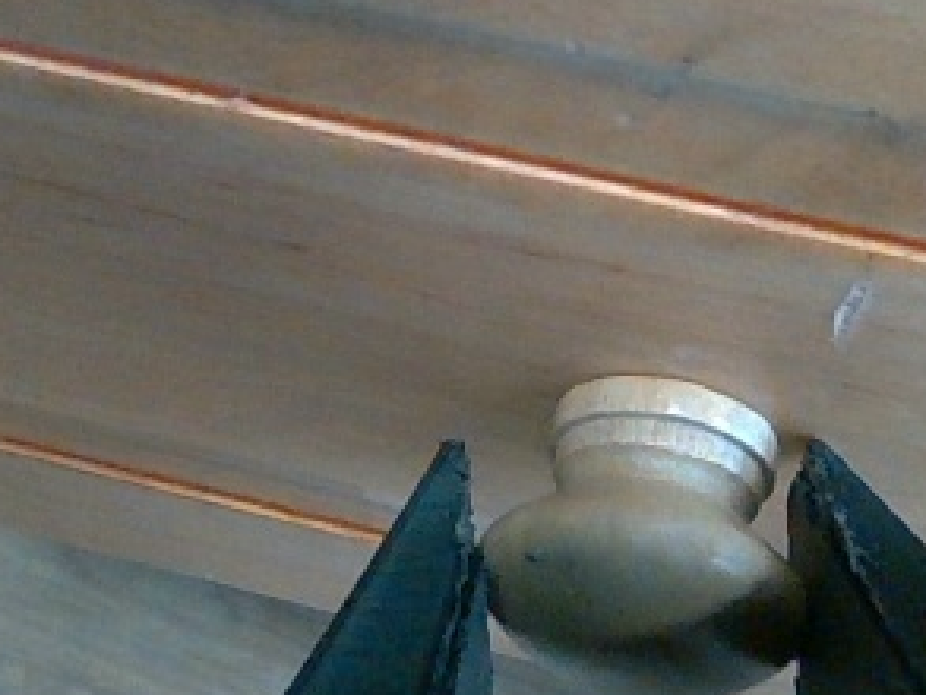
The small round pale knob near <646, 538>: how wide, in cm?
~1.8 cm

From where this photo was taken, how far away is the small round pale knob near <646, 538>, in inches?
~3.3 in

